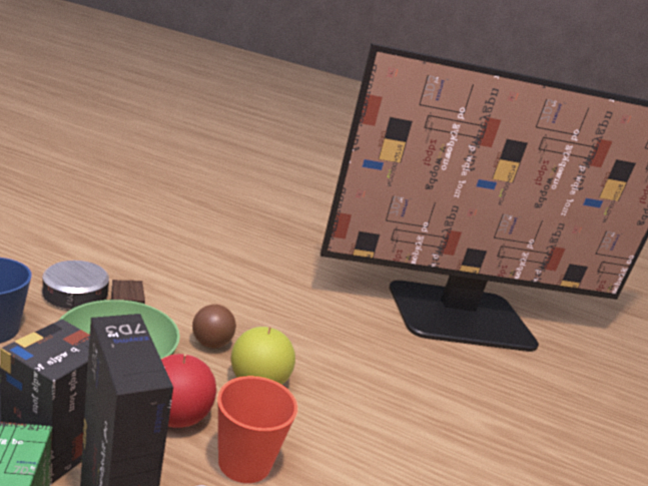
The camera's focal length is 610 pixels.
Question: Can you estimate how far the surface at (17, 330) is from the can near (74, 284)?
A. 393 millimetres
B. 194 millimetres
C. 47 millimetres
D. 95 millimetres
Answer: D. 95 millimetres

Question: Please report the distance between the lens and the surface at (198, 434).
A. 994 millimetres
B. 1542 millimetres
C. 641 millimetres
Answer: C. 641 millimetres

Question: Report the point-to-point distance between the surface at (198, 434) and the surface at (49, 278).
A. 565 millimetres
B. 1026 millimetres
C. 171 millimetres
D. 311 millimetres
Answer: D. 311 millimetres

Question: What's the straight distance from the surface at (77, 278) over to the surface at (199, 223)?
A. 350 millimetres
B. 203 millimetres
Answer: A. 350 millimetres

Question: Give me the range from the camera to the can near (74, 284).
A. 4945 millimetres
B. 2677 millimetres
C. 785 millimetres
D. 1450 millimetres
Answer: C. 785 millimetres

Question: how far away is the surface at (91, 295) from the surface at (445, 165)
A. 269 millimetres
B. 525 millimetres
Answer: B. 525 millimetres

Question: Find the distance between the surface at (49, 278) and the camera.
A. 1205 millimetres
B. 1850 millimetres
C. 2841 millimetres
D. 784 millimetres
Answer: D. 784 millimetres

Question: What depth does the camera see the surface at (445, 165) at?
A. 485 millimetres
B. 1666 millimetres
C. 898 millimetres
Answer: C. 898 millimetres

